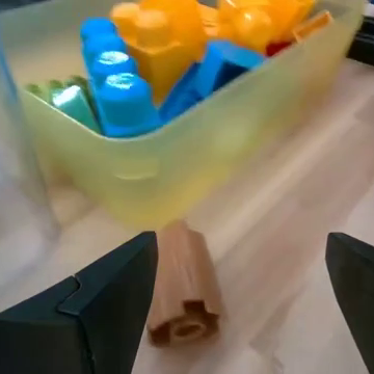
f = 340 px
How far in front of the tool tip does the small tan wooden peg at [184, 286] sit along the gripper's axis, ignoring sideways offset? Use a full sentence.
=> In the gripper's forward direction, the gap from the tips to the small tan wooden peg at [184, 286] measures 1.0 centimeters.
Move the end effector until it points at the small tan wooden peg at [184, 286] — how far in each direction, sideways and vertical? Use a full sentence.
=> To center the small tan wooden peg at [184, 286] on the tool axis, the gripper moves 2.2 centimeters to the left and 2.2 centimeters down.
